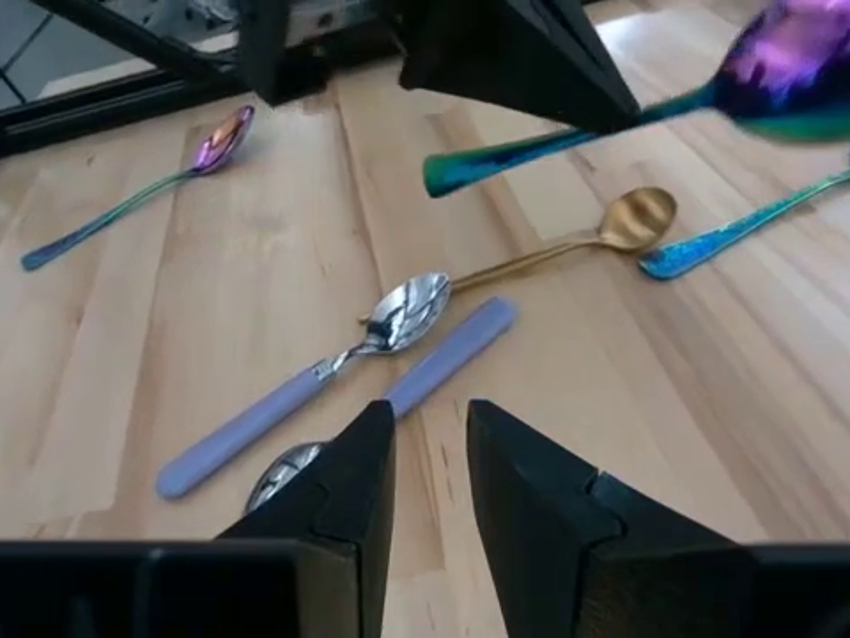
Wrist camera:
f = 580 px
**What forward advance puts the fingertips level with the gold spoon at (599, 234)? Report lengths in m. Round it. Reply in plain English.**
Along the gripper's pointing direction, the gold spoon at (599, 234) lies ahead of the fingertips by 0.22 m.

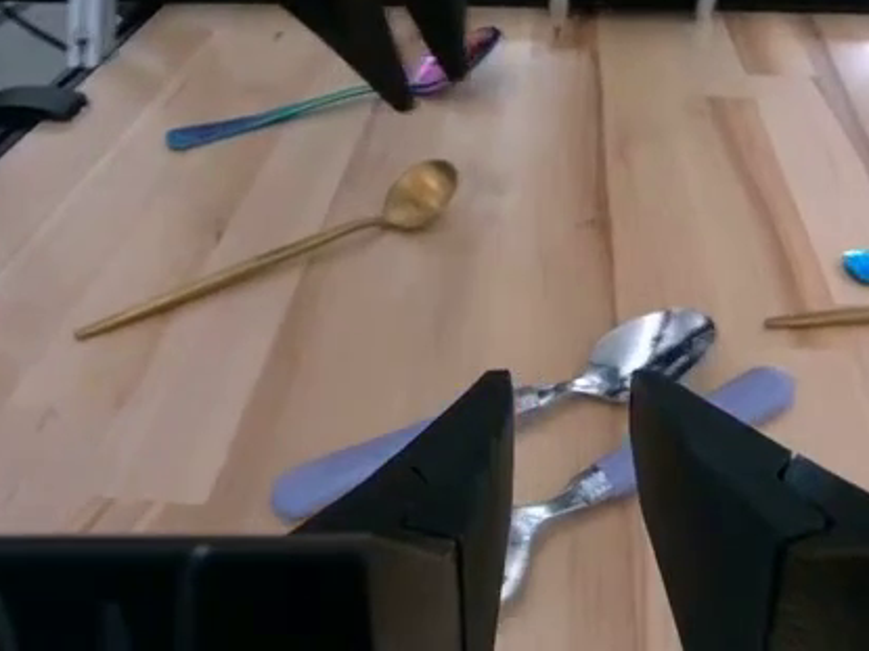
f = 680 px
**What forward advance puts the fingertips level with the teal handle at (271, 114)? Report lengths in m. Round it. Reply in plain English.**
Along the gripper's pointing direction, the teal handle at (271, 114) lies ahead of the fingertips by 0.32 m.

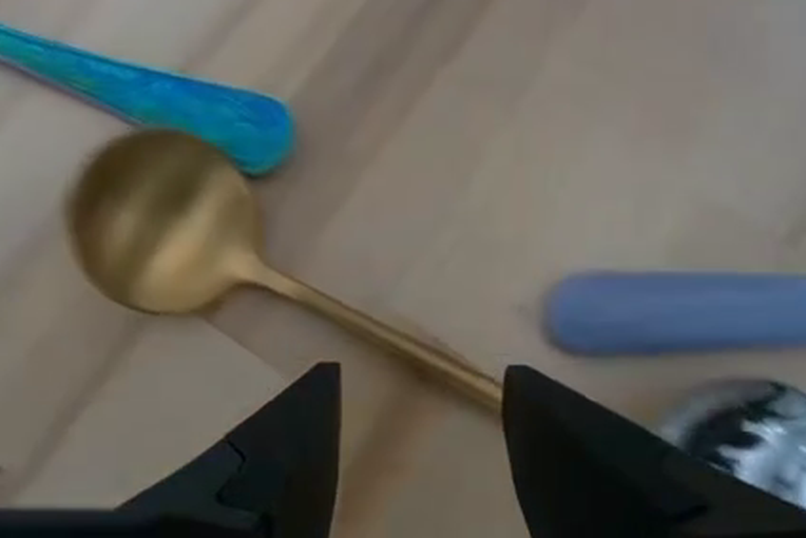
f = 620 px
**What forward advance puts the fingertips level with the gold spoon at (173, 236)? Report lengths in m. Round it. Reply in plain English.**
Along the gripper's pointing direction, the gold spoon at (173, 236) lies ahead of the fingertips by 0.03 m.

